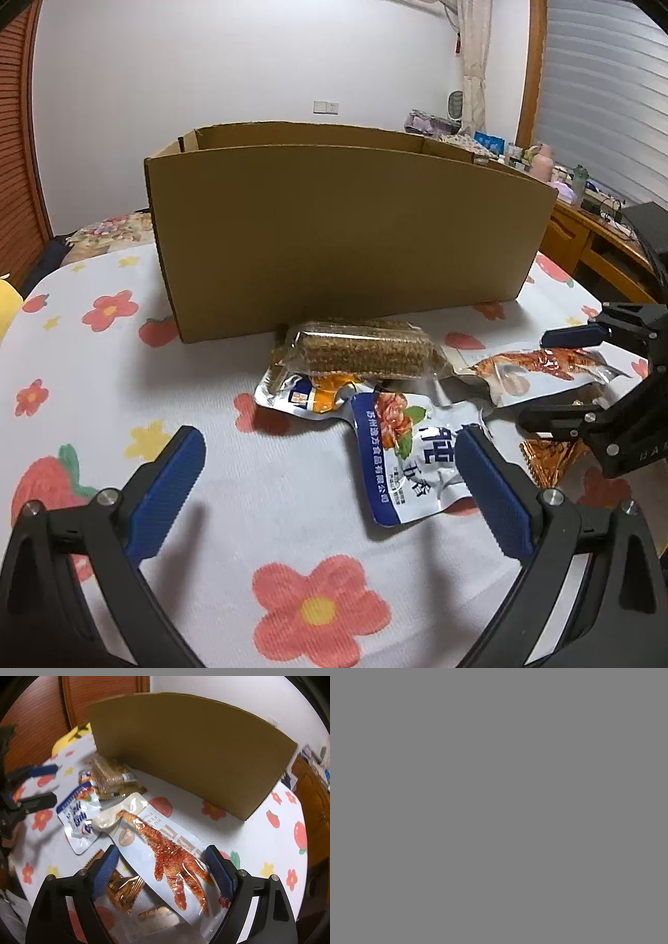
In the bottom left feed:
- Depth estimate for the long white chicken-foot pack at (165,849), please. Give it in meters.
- 0.109 m.
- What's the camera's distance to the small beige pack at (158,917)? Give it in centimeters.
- 8.5 cm.
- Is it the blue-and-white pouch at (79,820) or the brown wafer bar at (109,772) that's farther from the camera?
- The brown wafer bar.
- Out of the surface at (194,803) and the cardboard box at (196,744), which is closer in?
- The cardboard box at (196,744).
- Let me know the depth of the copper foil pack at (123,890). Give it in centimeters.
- 9.0 cm.
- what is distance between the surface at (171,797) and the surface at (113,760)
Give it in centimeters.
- 10.6 cm.
